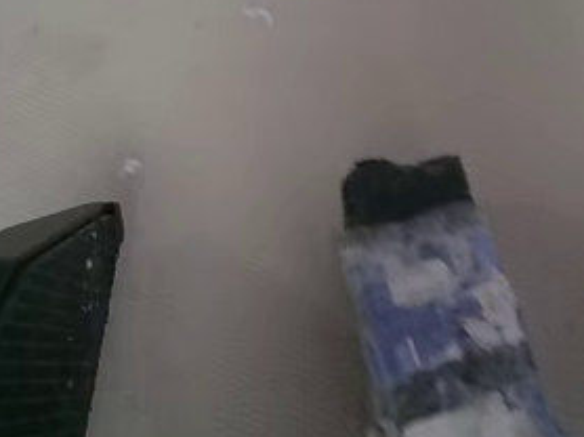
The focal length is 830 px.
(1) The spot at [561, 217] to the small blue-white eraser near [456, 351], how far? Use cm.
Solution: approx 2.9 cm
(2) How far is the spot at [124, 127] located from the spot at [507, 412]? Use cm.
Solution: About 6.2 cm apart.
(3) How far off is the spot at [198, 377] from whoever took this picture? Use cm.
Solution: Looks like 9.7 cm.
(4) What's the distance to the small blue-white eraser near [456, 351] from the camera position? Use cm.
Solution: I'd estimate 8.4 cm.
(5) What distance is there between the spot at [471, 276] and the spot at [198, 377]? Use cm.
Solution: Somewhere around 3.3 cm.
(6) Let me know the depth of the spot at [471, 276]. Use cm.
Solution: Maybe 8.8 cm.
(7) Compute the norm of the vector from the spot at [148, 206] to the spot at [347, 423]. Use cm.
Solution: ~3.7 cm
